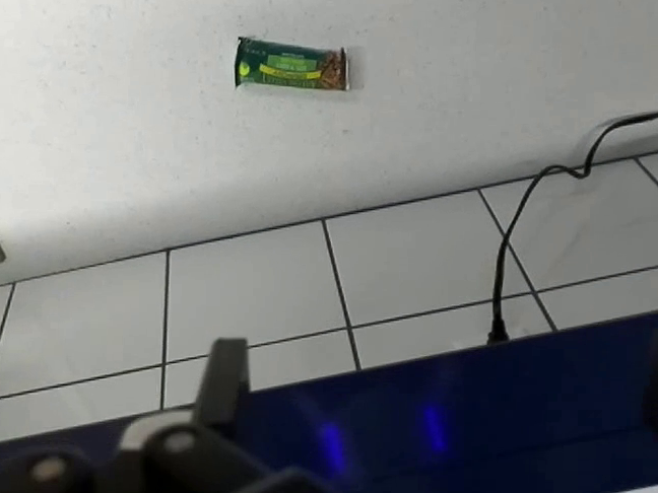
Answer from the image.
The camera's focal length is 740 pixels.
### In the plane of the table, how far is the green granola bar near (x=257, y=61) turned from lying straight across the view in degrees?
10

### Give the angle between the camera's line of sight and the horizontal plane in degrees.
53

